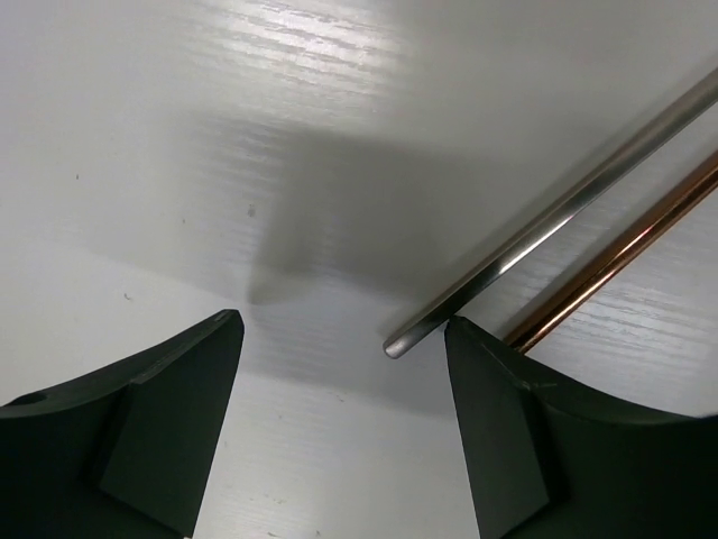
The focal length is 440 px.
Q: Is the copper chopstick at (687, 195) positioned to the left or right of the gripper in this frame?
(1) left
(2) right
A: 2
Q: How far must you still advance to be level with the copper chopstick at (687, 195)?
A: 0.4 in
